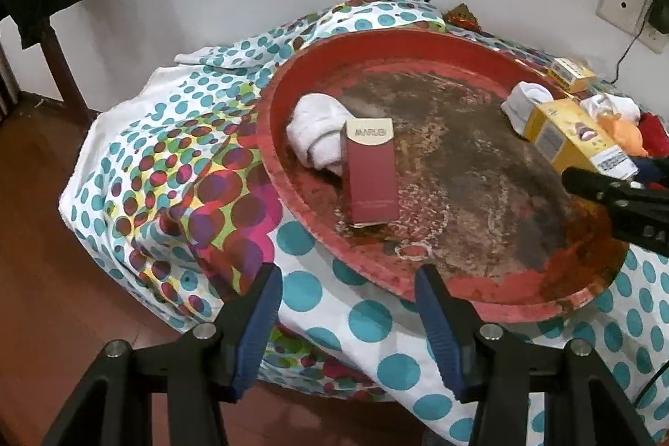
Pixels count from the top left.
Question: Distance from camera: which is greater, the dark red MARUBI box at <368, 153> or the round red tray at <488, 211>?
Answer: round red tray

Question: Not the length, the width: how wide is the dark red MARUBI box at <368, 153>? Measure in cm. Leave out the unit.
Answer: 3.0

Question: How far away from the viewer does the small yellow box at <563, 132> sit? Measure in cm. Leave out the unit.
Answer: 17.7

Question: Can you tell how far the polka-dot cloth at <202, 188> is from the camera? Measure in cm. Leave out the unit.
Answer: 21.2

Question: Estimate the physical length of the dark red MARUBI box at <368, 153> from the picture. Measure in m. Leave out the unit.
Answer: 0.061

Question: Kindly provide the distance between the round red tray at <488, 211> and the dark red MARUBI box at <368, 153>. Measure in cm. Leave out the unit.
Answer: 10.7

